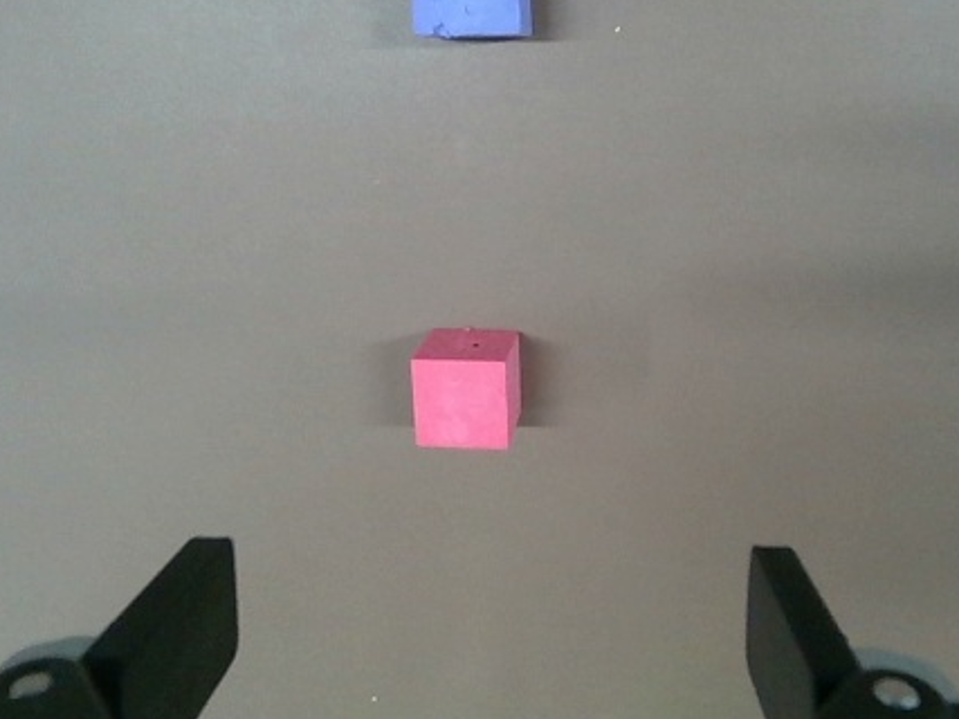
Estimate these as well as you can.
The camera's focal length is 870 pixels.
Query: What lateral offset do the fingertips have to make up to be aligned with the pinkish-red cube at (463, 367) (mm)?
Result: Left 42 mm
Query: if the hand moves 200 mm straight ahead, does it still fall short of the pinkish-red cube at (463, 367)
True or false?
Result: True
